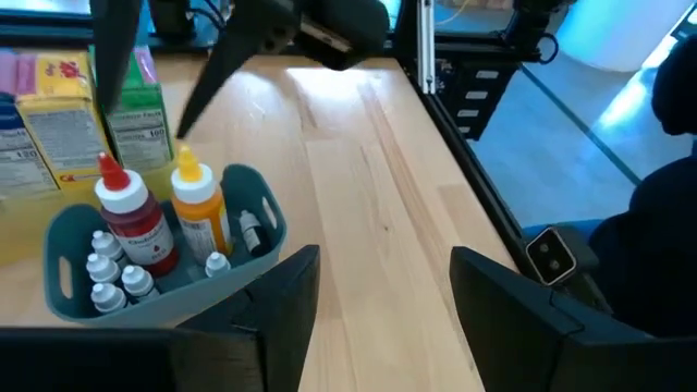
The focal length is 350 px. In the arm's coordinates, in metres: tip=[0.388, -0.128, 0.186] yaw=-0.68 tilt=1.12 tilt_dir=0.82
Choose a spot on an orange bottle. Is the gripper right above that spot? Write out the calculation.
Orange bottle: pixel (200, 209)
Where the gripper would land: below the picture
Error right in the picture: about -0.102 m
Error up in the picture: about 0.107 m
Picture right, in the arm's axes = (cos(yaw), sin(yaw)) = (cos(-0.68), sin(-0.68)) = (0.778, -0.629)
Picture up, in the arm's axes = (-sin(yaw), cos(yaw)) = (0.629, 0.778)
Move = error right * picture right + error up * picture up = -0.102 * (0.778, -0.629) + 0.107 * (0.629, 0.778) = (-0.012, 0.147) m
Target = tip + move = (0.388, -0.128) + (-0.012, 0.147) = (0.376, 0.019) m
Distance to move = sqrt((-0.012)^2 + 0.147^2) = 0.147 m
Lined up (within 0.02 m)? 0.147 >= 0.02, so no
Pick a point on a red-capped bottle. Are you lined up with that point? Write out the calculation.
Red-capped bottle: pixel (134, 218)
Where the gripper would land: below the picture
Error right in the picture: about -0.142 m
Error up in the picture: about 0.093 m
Picture right, in the arm's axes = (cos(yaw), sin(yaw)) = (cos(-0.68), sin(-0.68)) = (0.778, -0.629)
Picture up, in the arm's axes = (-sin(yaw), cos(yaw)) = (0.629, 0.778)
Move = error right * picture right + error up * picture up = -0.142 * (0.778, -0.629) + 0.093 * (0.629, 0.778) = (-0.052, 0.162) m
Target = tip + move = (0.388, -0.128) + (-0.052, 0.162) = (0.336, 0.034) m
Distance to move = sqrt((-0.052)^2 + 0.162^2) = 0.170 m
Lined up (within 0.02 m)? 0.170 >= 0.02, so no
